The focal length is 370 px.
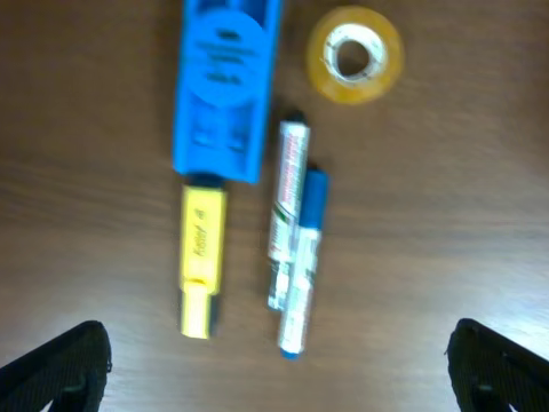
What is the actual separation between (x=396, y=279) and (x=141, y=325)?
19.7cm

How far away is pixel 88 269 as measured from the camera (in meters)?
0.279

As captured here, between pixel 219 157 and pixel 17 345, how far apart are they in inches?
8.88

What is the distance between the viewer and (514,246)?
0.262 meters

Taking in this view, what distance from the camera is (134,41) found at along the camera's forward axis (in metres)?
0.243

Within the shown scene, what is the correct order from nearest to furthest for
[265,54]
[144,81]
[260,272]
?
[265,54]
[144,81]
[260,272]

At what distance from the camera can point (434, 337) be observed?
0.919ft

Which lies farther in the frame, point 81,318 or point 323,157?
point 81,318

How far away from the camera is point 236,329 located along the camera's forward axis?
0.285m

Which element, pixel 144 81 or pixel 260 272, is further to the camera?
pixel 260 272

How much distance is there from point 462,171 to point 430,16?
0.103 m

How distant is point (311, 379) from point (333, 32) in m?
0.251

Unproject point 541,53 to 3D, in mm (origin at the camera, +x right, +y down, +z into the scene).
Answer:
(172, -99, 234)

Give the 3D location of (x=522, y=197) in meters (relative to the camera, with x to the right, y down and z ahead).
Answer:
(0.173, -0.006, 0.254)

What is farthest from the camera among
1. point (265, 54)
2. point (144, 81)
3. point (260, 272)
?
point (260, 272)

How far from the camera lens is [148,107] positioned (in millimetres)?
252

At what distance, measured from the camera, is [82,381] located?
3.41 inches

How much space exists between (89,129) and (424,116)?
0.228 meters

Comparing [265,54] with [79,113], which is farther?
[79,113]

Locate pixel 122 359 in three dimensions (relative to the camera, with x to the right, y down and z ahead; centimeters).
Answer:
(-12.0, 12.2, 29.5)

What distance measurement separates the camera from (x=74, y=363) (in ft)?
0.272

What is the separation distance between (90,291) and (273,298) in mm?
140

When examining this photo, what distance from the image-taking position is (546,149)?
247mm
